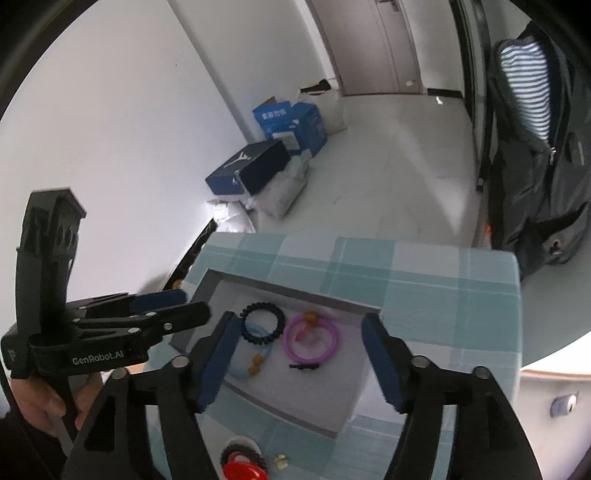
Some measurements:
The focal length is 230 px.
depth to the spot at pixel 364,85 (inches): 67.4
camera depth of the spot at pixel 144,276 (inches): 32.4
range to the spot at pixel 291,295 (inches): 7.7
more distant: the spot at pixel 217,294 or the spot at pixel 183,76: spot at pixel 183,76
farther object (the spot at pixel 348,249 | the spot at pixel 393,397): spot at pixel 348,249
distance between the spot at pixel 291,295 and the spot at pixel 183,76 (inches): 45.4
